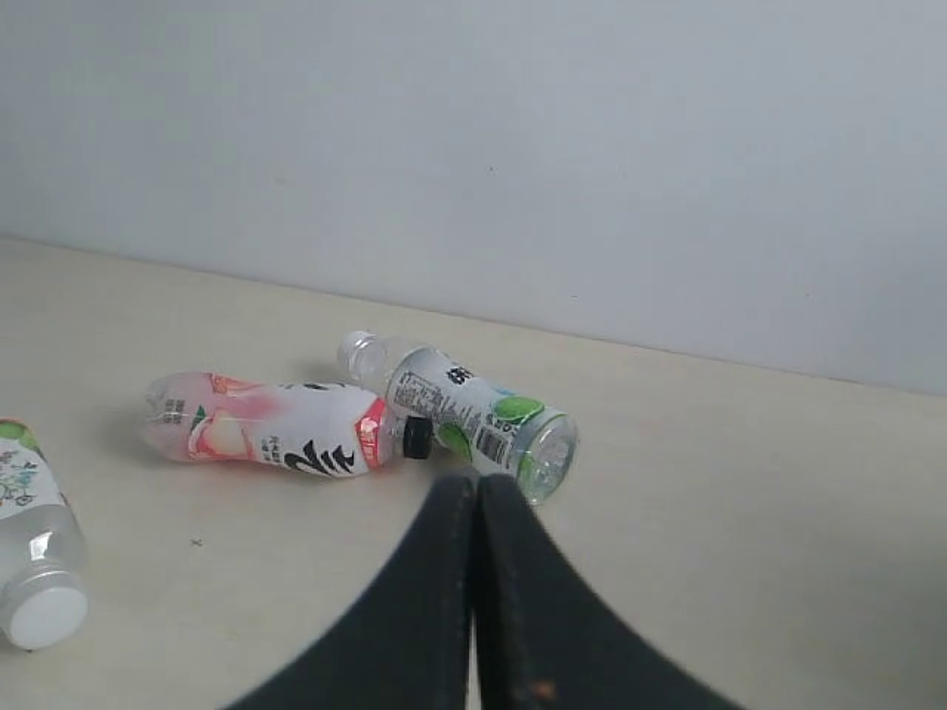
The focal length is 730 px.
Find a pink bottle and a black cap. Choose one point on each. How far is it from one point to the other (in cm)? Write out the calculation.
Pink bottle: at (327, 429), depth ~ 51.0 cm
Black cap: at (419, 429), depth ~ 53.0 cm
Offset across the image ~ 6.3 cm
Depth offset = 53.0 - 51.0 = 2.0 cm
Straight-line distance = sqrt(offset across the image**2 + depth offset**2) = sqrt(6.3**2 + 2.0**2) = 6.6 cm
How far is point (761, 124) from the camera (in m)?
0.622
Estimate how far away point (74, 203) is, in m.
0.869
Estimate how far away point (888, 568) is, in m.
0.491
